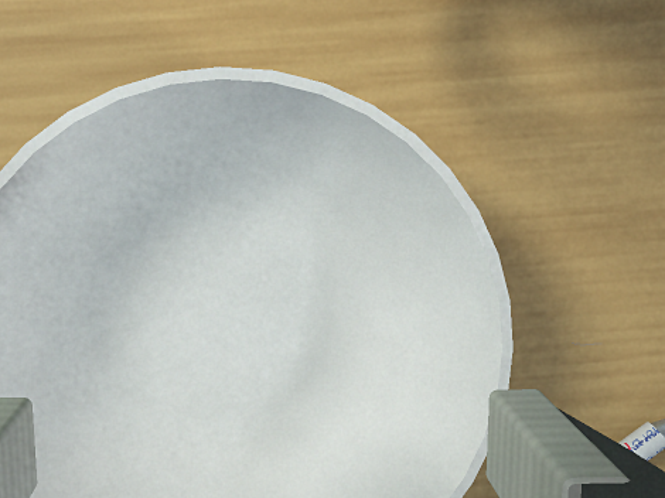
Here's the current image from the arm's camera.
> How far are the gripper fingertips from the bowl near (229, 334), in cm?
9.6 cm.
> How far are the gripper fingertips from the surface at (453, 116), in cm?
12.9 cm.
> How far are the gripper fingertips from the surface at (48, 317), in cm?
10.5 cm.
